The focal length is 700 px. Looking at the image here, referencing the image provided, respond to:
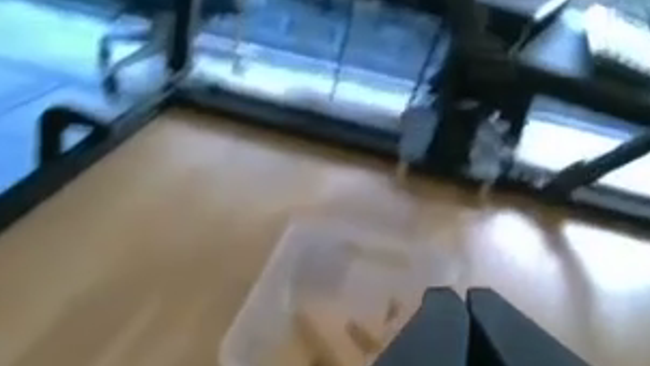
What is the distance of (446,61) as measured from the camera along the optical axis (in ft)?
2.68

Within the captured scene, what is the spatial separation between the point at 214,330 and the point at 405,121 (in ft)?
1.46

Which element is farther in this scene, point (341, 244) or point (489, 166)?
point (489, 166)

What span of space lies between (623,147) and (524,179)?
0.412ft

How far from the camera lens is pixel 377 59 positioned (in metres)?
3.07

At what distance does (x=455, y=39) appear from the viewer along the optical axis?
80.2 centimetres

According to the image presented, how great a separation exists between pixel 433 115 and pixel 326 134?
5.48 inches

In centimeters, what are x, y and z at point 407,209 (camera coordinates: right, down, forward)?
(9.3, 3.0, 77.0)

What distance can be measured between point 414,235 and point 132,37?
10.127 ft

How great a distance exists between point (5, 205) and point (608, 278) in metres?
0.58

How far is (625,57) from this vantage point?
3.770ft

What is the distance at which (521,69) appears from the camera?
43.36 inches

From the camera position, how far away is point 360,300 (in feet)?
1.91

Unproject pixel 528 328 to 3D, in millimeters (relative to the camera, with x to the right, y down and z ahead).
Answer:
(26, 18, 85)

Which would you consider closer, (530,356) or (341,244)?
(530,356)

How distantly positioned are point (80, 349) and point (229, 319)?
0.364 ft

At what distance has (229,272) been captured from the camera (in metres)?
0.62

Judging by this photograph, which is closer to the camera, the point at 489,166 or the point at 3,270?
the point at 3,270

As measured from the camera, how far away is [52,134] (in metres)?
0.77

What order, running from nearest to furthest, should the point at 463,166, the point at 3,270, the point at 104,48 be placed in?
the point at 3,270, the point at 463,166, the point at 104,48

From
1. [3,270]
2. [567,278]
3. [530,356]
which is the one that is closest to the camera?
[530,356]

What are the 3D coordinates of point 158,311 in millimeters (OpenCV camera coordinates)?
(-128, 100, 556)

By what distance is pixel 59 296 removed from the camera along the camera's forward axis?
1.816ft
